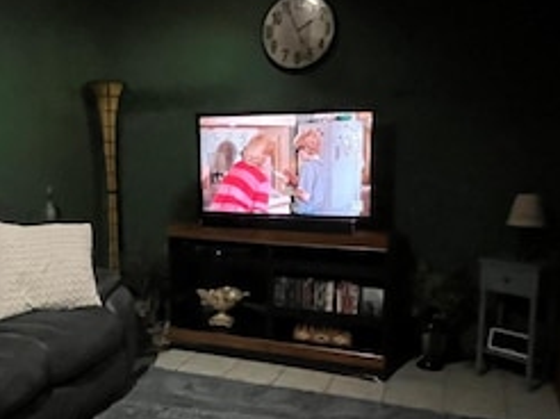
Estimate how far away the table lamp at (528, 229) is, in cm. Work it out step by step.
Endpoints: (526, 192), (526, 259)
Real span ~ 35.3 cm
Span in pixels = 259 - 192 = 67 px
Focal length ~ 600 px
Distance = focal length * real span / span in pixels = 600 * 35.3 / 67 = 316.1 cm
